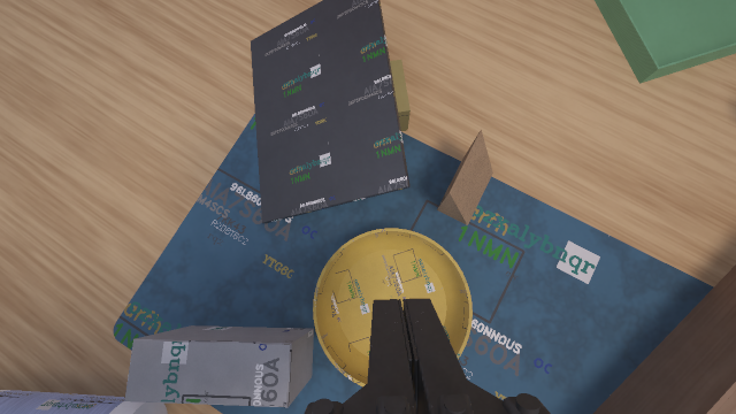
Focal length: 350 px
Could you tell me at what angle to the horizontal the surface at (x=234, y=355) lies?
~0°
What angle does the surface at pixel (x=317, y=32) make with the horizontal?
~24°
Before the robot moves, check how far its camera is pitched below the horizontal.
~78°
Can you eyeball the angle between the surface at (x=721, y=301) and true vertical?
~0°
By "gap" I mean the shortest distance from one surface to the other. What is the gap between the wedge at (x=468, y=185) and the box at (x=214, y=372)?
~13.5 cm
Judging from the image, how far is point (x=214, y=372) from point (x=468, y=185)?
~20.3 cm
